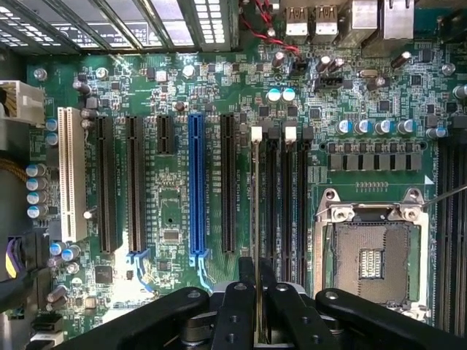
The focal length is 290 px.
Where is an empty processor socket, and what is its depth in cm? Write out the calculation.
Pixel: (371, 256)
Edges: (334, 262), (407, 262)
Apparent size = 407 - 334 = 73 px
Real size ≈ 4.9 cm
Distance from the camera = focal length * real size / apparent size = 290 * 4.9 / 73 = 19.5 cm
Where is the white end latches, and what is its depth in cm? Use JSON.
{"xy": [257, 133], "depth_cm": 17.3}
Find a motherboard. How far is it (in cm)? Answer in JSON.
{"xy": [175, 211], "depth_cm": 19.4}
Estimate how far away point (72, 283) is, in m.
0.197
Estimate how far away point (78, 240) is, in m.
0.183
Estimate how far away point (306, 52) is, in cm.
18.6
